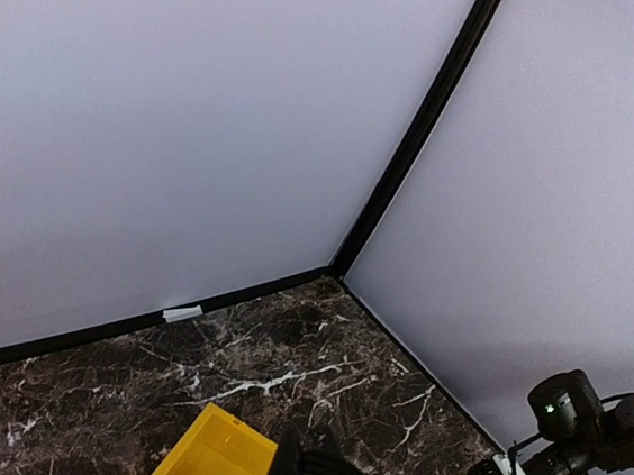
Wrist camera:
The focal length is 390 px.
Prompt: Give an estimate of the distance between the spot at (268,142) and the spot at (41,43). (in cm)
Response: 29.7 centimetres

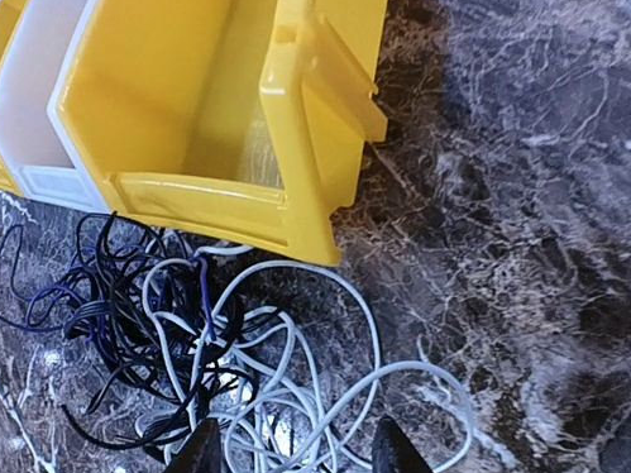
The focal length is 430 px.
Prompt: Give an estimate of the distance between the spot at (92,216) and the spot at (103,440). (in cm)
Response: 14.4 centimetres

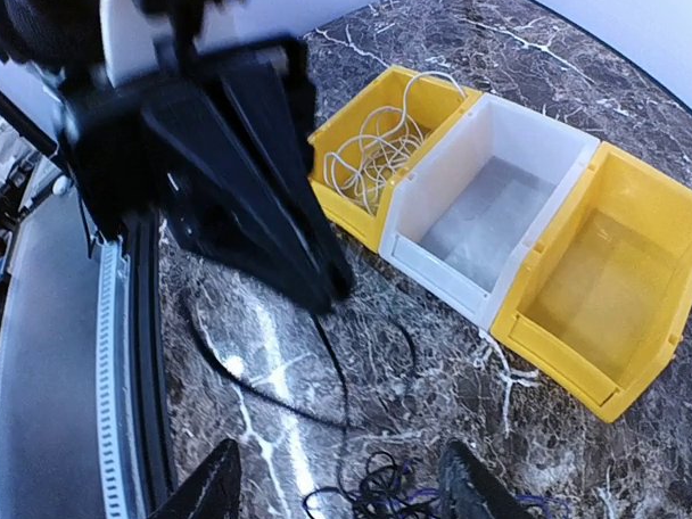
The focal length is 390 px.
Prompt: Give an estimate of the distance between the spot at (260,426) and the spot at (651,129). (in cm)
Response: 52.7 centimetres

